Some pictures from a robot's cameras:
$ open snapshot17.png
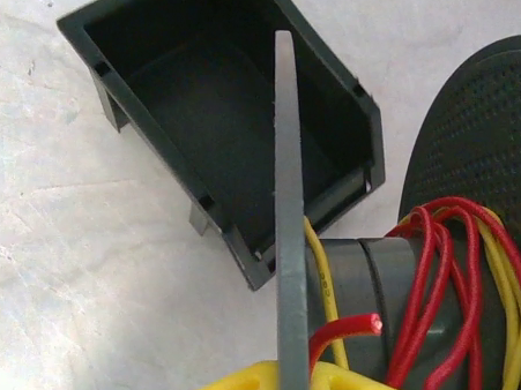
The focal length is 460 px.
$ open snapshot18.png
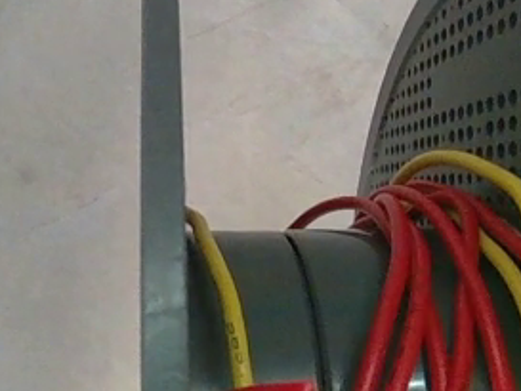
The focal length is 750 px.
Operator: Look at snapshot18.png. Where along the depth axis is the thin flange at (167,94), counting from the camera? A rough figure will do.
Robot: Approximately 67 mm.
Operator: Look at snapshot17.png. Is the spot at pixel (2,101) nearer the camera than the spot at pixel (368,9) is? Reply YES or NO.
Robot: YES
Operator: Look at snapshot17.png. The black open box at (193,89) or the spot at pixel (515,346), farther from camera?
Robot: It would be the black open box at (193,89).
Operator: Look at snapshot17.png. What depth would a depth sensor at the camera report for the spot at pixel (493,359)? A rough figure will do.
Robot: 113 mm, roughly.
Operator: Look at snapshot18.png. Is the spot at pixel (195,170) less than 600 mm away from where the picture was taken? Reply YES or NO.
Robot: YES
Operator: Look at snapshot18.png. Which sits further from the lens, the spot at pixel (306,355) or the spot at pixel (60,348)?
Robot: It's the spot at pixel (60,348).
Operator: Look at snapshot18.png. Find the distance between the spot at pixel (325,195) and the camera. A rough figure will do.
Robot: About 299 mm.
